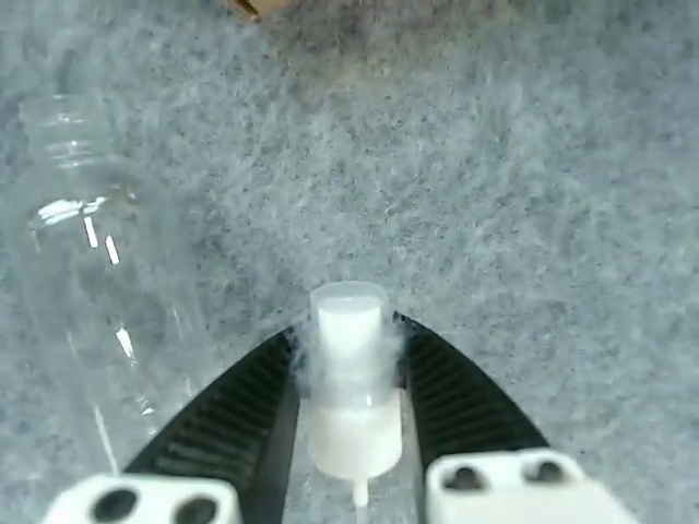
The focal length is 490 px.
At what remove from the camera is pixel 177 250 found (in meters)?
0.153

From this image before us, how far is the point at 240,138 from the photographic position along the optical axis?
0.470 feet

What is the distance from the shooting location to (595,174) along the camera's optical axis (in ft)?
0.465

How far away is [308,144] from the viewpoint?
143 mm

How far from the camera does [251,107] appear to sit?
5.54 inches

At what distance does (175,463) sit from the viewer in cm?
8.5

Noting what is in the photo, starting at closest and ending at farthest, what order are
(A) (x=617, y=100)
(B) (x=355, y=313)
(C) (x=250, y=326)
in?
(B) (x=355, y=313)
(A) (x=617, y=100)
(C) (x=250, y=326)

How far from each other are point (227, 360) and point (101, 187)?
0.218 feet

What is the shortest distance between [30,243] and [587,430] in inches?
7.44

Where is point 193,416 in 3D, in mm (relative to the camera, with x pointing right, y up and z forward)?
(-30, -30, 97)

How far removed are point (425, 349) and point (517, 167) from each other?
0.061 metres

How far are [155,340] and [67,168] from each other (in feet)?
0.194

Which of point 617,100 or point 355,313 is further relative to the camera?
point 617,100

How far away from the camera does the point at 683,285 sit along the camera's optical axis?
0.149 m

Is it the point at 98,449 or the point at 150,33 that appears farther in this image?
the point at 98,449

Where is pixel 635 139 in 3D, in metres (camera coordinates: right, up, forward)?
(0.080, 0.034, 0.139)

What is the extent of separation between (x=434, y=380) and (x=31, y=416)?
147 millimetres

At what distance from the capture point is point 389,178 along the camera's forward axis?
0.145 meters

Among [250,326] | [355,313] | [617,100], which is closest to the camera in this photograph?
[355,313]

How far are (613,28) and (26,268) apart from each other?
0.609 ft

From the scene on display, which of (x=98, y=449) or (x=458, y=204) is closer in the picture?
(x=458, y=204)

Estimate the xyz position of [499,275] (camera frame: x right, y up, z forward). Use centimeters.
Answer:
(4.6, -0.5, 15.1)

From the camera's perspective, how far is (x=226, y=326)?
0.524 ft
